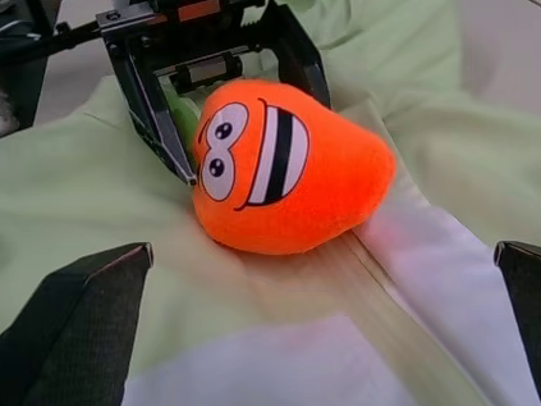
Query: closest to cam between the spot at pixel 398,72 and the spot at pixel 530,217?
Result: The spot at pixel 530,217 sits closer.
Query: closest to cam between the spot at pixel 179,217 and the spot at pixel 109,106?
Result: The spot at pixel 179,217 sits closer.
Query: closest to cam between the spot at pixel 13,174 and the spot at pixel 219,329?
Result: The spot at pixel 219,329 sits closer.
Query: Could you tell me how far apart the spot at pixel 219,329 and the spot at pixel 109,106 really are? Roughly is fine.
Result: It comes to 13 centimeters.
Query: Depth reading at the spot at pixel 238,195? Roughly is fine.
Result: Looks like 18 centimeters.
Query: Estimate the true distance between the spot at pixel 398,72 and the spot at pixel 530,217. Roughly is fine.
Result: Just about 12 centimeters.
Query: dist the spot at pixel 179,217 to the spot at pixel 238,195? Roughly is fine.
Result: Around 5 centimeters, point to point.
